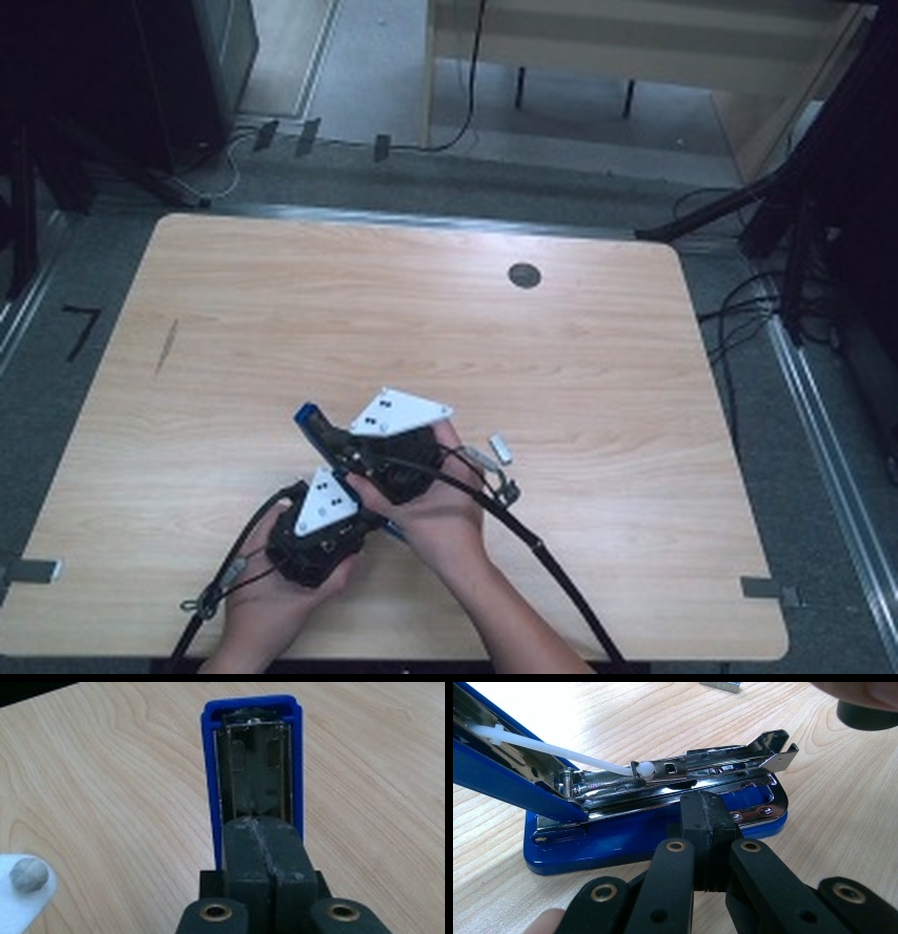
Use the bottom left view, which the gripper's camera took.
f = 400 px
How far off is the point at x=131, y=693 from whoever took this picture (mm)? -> 347 mm
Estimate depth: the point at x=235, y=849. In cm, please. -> 9.0 cm
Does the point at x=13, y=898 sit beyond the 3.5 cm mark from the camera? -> Yes
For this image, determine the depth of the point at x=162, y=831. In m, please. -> 0.235 m
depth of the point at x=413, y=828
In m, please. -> 0.227 m
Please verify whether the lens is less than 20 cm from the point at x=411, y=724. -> No
